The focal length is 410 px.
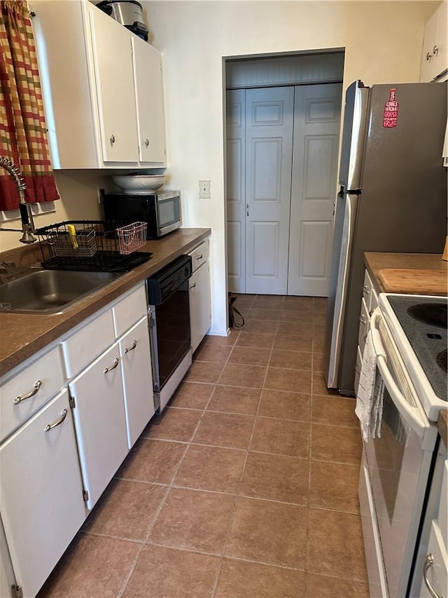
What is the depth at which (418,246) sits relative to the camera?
2.19m

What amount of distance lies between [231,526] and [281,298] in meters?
2.99

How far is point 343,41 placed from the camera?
2.57 metres

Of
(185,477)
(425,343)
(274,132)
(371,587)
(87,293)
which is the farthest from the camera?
(274,132)

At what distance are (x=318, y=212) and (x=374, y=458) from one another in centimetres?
320

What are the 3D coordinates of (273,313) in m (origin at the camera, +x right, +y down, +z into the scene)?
(0.48, 0.14, 3.99)

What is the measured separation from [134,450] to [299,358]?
144 cm

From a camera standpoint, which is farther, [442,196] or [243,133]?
[243,133]

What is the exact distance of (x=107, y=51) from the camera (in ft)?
7.25

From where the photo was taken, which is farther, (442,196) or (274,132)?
(274,132)

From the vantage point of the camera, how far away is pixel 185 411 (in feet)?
7.92

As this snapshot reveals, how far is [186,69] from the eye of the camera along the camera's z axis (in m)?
2.88

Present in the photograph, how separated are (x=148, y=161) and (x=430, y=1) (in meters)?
1.94

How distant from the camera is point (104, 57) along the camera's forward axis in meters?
2.19

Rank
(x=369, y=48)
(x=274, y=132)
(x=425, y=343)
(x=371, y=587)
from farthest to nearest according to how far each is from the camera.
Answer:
(x=274, y=132), (x=369, y=48), (x=371, y=587), (x=425, y=343)

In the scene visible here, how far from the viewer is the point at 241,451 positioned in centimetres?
207

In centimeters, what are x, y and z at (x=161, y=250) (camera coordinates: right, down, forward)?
(-37, -28, 238)

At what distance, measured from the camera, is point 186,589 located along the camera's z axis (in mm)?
1400

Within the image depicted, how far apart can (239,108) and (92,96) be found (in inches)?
89.0

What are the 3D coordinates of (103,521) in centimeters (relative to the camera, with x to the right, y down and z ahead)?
(-49, 92, 167)

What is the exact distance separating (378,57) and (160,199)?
5.31 ft

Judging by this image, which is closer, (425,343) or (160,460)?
(425,343)

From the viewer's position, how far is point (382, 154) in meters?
2.08
